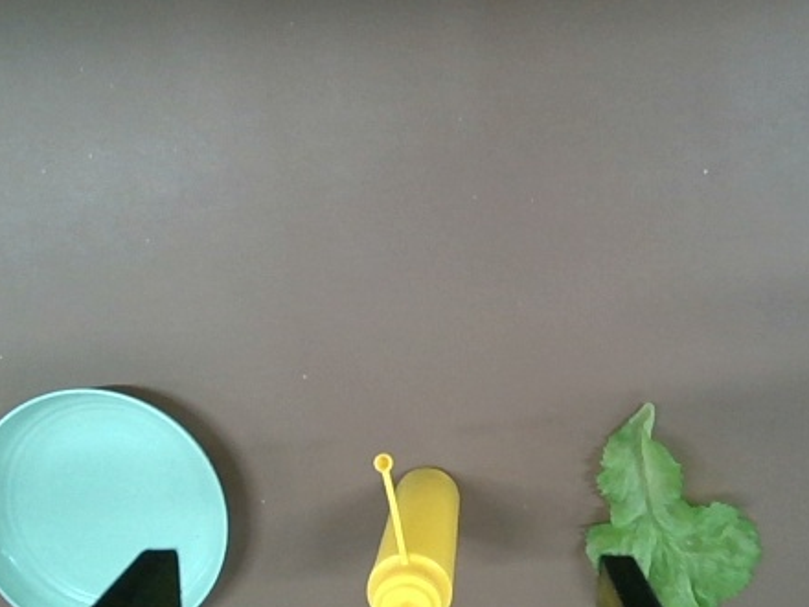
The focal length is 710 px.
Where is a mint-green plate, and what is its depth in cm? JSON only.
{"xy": [89, 479], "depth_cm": 53.7}
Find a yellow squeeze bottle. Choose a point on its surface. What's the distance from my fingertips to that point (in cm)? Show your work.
Where the fingertips would meet: at (395, 571), depth: about 16.4 cm
Yellow squeeze bottle: at (410, 584), depth: about 38.3 cm
Ahead = object depth - fingertip depth = 38.3 - 16.4 = 21.9 cm
Right of the fingertips: about -0.6 cm
Down from the fingertips: about 8.7 cm
Straight-line distance = sqrt(ahead^2 + right^2 + down^2) = sqrt(21.9^2 + (-0.6)^2 + 8.7^2) = 23.6 cm
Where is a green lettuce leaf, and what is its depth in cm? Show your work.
Location: (697, 552)
Opposite edges: (602, 461), (722, 600)
Span in pixels = sqrt((722 - 602)^2 + (600 - 461)^2) = 184 px
Real span: about 13.8 cm
Depth = focal length * real span / span in pixels = 710 * 13.8 / 184 = 53.2 cm
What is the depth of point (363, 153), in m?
0.496
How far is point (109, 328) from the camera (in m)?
0.525
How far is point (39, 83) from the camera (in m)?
0.502
